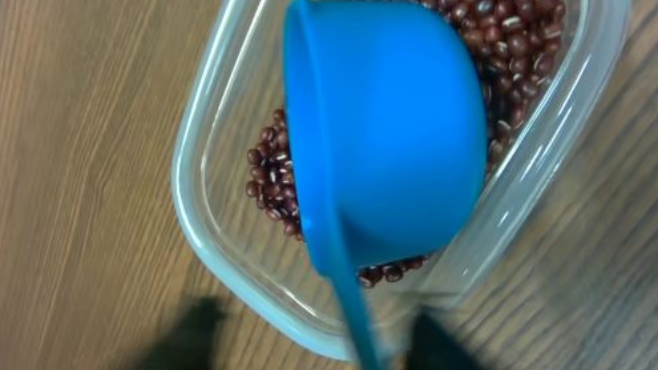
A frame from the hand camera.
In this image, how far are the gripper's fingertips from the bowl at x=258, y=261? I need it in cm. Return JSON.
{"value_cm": 15.9}
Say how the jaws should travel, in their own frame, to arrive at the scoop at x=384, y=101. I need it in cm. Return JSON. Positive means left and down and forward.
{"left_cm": -1.8, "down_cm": -3.8, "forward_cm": 4.0}
